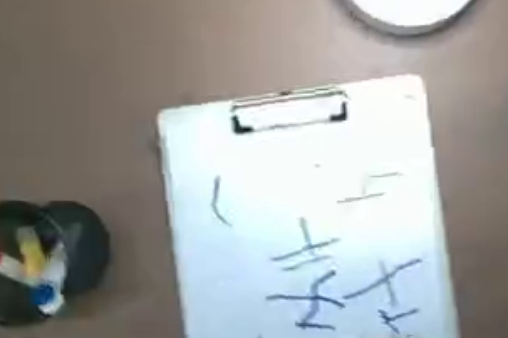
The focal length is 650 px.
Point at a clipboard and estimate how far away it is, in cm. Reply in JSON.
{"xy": [304, 198], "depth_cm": 53.6}
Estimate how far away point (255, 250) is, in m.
0.538
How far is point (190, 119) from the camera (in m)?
0.543
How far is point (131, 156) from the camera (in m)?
0.550
